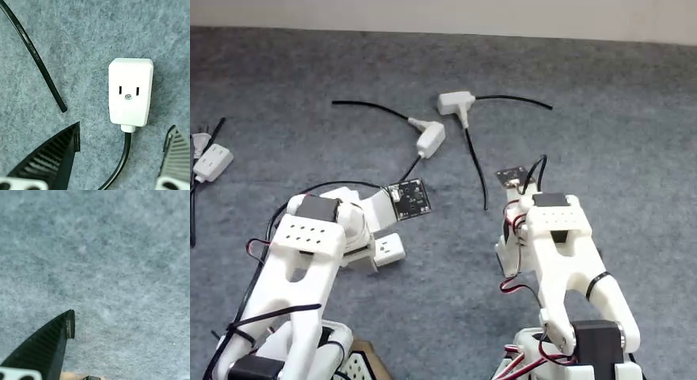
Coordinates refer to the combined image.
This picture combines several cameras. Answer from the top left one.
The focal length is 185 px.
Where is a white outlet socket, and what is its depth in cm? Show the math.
Location: (130, 92)
Endpoints: (131, 58), (131, 132)
Size in the image = 132 - 58 = 74 px
Real size ≈ 5.5 cm
Distance from the camera = focal length · real size / size in the image = 185 · 5.5 / 74 = 13.8 cm
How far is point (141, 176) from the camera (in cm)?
17.0
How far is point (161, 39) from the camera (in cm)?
12.9
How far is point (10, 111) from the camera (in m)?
0.19
